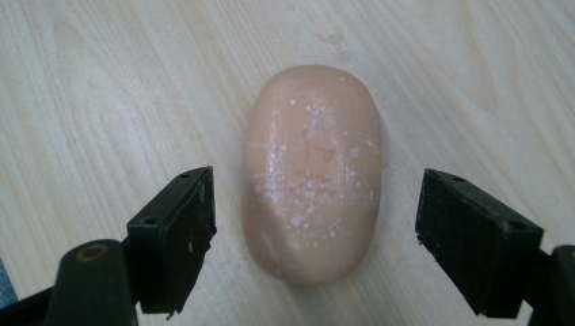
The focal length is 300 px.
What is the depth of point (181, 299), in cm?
7.0
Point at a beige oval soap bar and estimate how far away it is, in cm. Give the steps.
Pixel: (312, 151)
Edges: (312, 65), (312, 283)
Span in pixels = 283 - 65 = 218 px
True span: about 8.8 cm
Depth = focal length * true span / span in pixels = 300 * 8.8 / 218 = 12.1 cm
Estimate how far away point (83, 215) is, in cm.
13.8
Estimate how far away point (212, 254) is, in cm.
13.7
